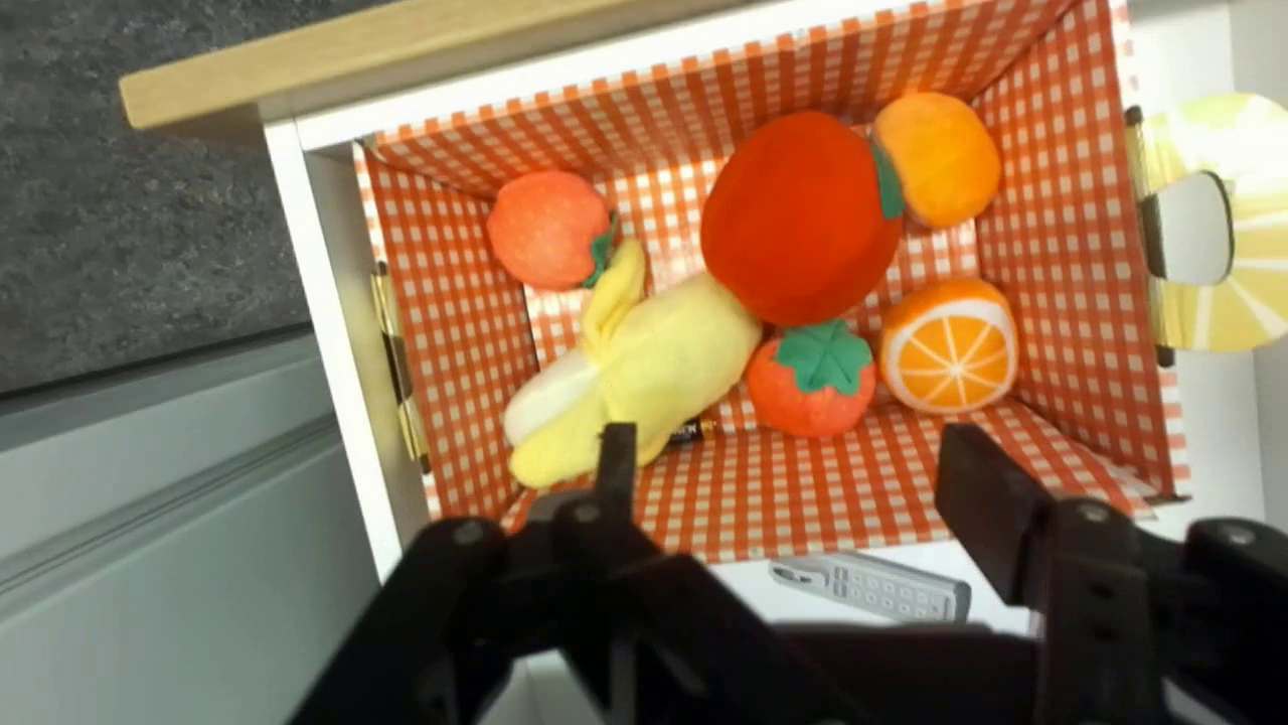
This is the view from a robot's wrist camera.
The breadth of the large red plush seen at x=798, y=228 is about 7 cm.
